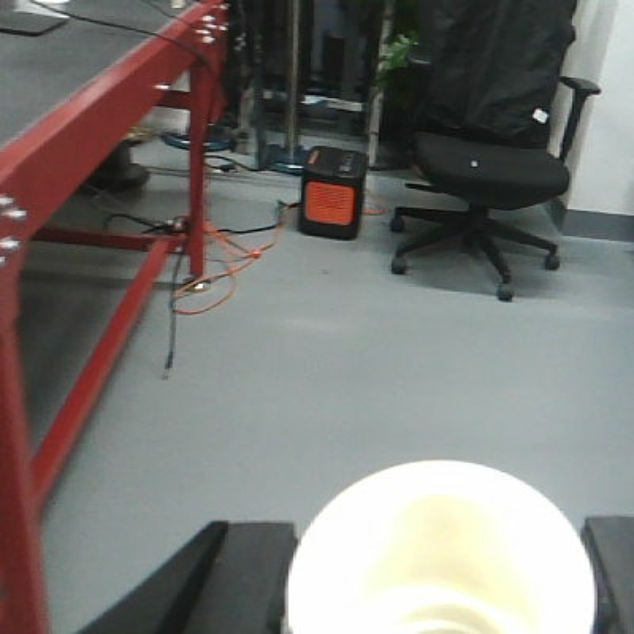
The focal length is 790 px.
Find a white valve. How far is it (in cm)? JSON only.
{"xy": [439, 587], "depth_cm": 11.0}
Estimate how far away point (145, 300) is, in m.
2.03
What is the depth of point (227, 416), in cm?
184.3
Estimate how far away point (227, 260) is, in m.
2.52
